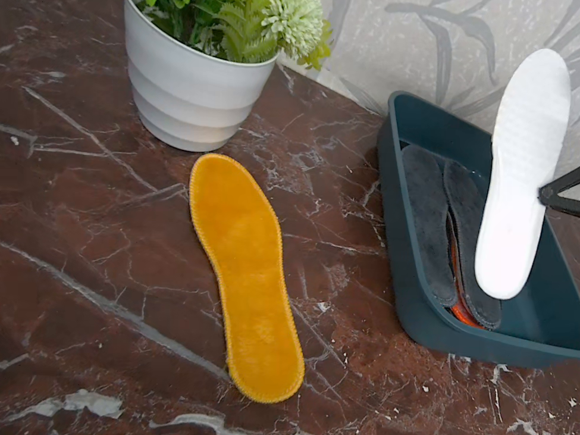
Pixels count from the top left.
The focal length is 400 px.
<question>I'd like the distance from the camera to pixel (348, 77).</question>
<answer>64.0 cm</answer>
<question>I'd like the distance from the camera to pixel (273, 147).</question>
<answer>48.8 cm</answer>
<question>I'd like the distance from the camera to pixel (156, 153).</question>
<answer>42.0 cm</answer>
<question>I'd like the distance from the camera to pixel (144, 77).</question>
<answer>37.6 cm</answer>
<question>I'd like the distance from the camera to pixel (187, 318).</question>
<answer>33.0 cm</answer>
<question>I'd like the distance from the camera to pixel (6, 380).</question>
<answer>27.4 cm</answer>
